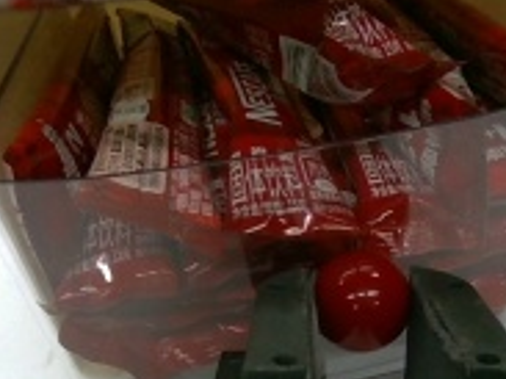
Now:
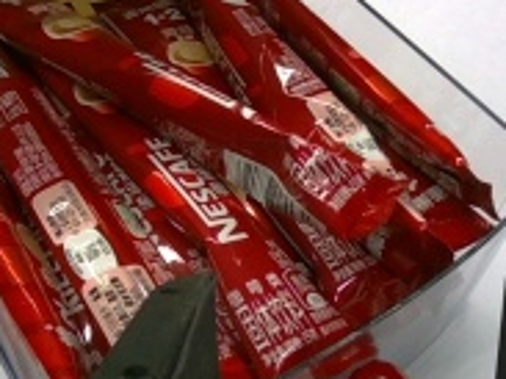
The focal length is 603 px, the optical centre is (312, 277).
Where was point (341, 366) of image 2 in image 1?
moved
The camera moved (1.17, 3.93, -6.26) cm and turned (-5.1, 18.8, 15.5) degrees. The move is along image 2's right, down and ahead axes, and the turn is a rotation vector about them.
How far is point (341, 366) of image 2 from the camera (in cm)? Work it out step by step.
Match in image 1: it moved, so can't triangulate
Estimated depth ~ 12.6 cm
